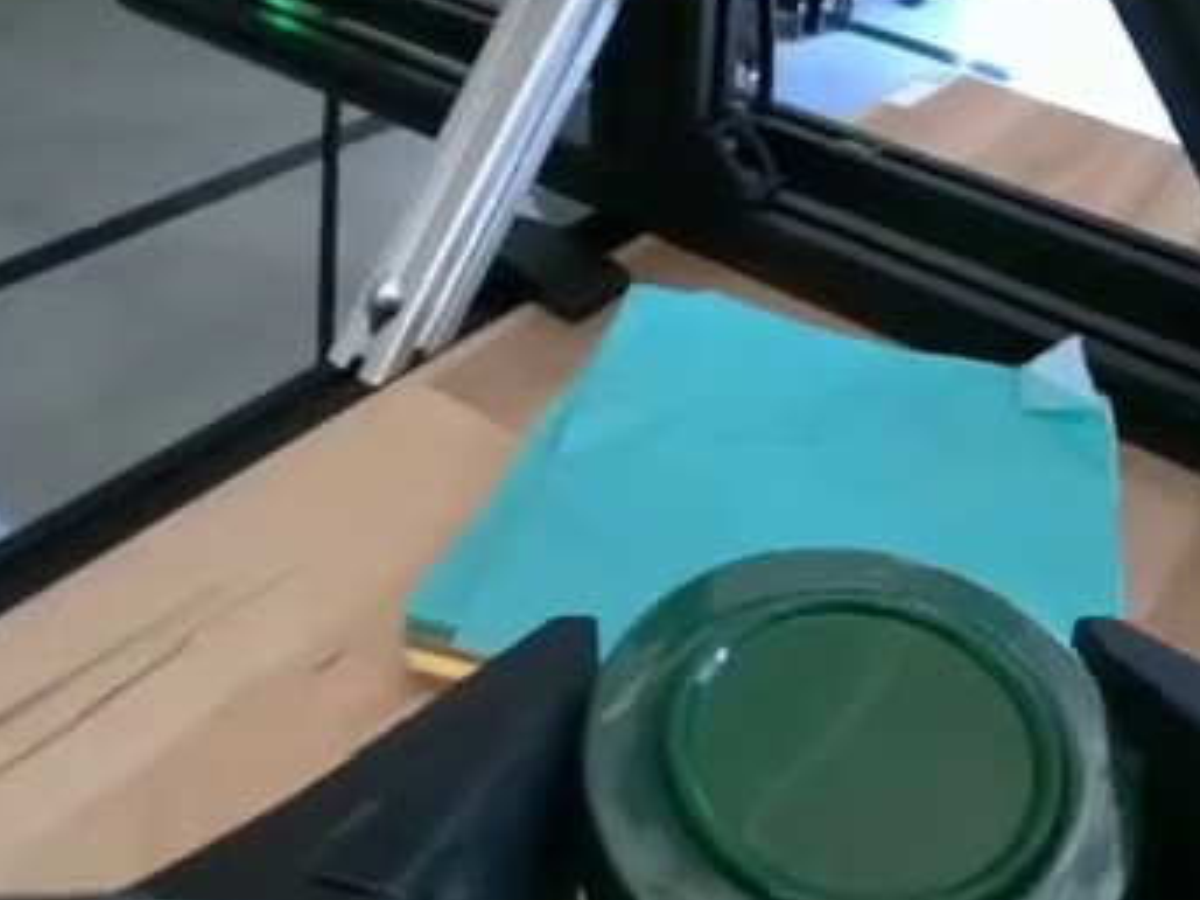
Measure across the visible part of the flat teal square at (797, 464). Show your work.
Physical size: about 13.9 cm
Edges: (497, 480), (1116, 448)
Apparent size = sqrt((1116 - 497)^2 + (480 - 448)^2) = 620 px
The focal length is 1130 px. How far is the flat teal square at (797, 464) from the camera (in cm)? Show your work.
Distance = focal length * physical size / apparent size = 1130 * 13.9 / 620 = 25.3 cm
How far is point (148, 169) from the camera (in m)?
1.725
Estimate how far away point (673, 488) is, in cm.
24.4
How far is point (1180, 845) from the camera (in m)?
0.084
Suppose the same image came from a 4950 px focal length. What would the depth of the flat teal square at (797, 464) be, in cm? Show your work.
Distance = focal length * physical size / apparent size = 4950 * 13.9 / 620 = 111.0 cm
